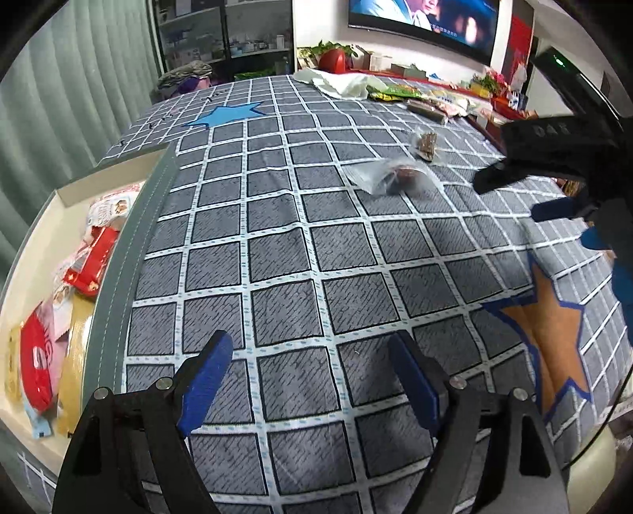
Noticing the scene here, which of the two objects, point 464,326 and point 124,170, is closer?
point 464,326

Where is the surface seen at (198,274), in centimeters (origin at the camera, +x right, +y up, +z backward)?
(-7.0, -0.3, -14.1)

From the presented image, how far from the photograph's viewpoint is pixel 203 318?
125mm

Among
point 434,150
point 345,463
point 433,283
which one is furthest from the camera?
point 434,150

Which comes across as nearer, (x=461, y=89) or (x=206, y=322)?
(x=206, y=322)

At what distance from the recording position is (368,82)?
1.003ft

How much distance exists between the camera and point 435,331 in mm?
120

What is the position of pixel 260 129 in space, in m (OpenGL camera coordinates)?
(-0.058, 0.164, -0.244)

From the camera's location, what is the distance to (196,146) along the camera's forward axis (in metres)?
0.23

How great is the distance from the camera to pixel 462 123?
0.31m

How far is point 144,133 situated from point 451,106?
1.749 ft

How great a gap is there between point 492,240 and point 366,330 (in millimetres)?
137

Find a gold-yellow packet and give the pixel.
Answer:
(75,356)

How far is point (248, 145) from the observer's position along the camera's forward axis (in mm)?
226

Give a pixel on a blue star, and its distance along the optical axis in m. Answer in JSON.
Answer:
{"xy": [225, 114], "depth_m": 0.292}

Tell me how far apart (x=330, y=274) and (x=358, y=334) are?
39mm

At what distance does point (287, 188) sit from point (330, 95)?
0.27 meters

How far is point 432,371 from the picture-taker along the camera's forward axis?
0.245ft

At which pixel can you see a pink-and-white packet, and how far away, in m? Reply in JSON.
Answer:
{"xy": [112, 207], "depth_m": 0.150}

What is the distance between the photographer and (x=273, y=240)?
0.504ft
